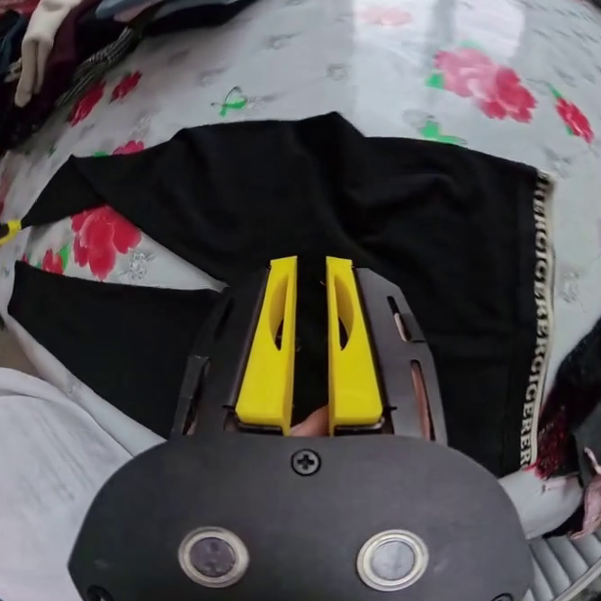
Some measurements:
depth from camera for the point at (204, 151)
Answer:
The depth is 22.5 centimeters.
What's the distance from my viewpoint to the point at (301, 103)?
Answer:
Approximately 21.7 centimeters.
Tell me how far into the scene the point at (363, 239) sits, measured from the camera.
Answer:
I'd say 20.2 centimeters.
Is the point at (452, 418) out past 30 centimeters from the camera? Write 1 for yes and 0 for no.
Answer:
0
